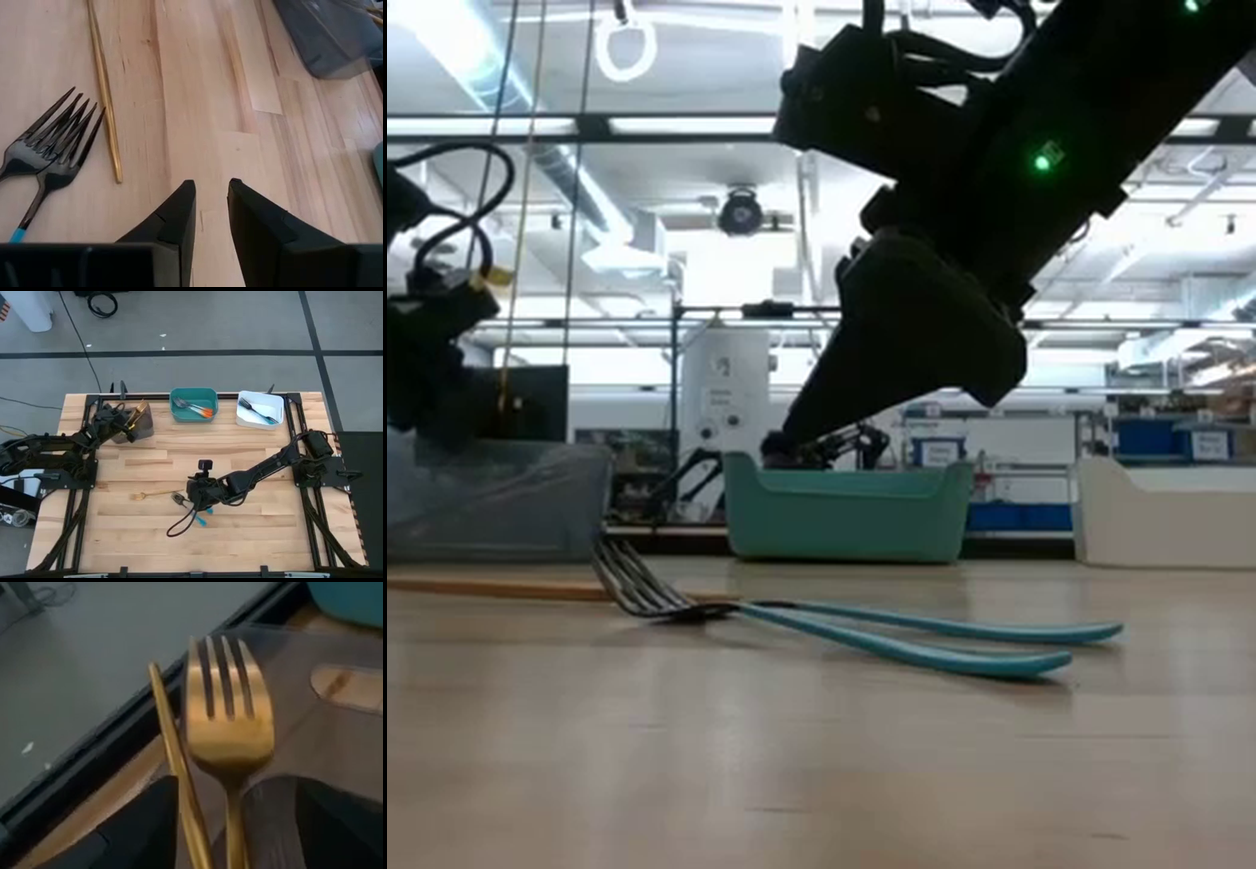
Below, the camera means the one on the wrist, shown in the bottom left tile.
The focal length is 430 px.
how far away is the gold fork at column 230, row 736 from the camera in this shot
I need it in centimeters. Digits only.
12.4
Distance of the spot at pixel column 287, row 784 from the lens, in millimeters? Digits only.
204
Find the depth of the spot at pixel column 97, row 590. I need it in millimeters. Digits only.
2353
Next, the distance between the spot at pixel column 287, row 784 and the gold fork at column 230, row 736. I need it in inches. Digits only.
3.6
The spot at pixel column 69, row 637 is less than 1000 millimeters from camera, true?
no
